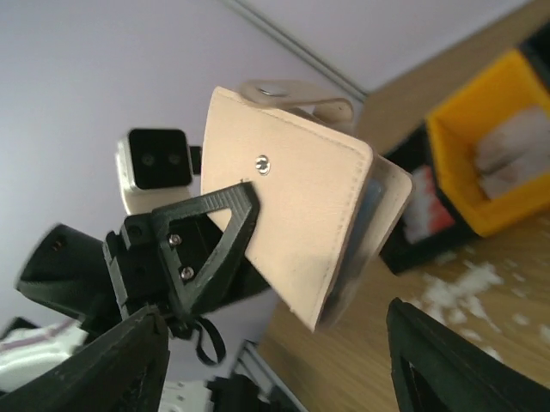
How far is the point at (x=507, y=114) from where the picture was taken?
42.0 cm

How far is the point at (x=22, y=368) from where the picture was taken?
36.3 cm

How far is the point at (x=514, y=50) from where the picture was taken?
37.1 cm

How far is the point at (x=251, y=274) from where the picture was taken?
18.7 cm

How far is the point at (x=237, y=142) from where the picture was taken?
15.9 cm

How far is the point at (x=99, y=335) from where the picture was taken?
28.1 cm

